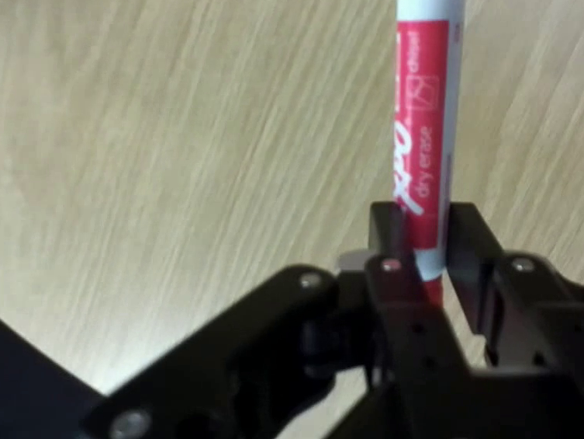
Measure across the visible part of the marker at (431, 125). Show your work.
True span ≈ 1.6 cm
Edge pixels: (394, 124), (455, 126)
Apparent span = √((455 − 394)² + (126 − 124)²) = 61 px
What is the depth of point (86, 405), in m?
0.715
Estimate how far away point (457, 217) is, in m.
0.157
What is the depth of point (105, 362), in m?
0.337
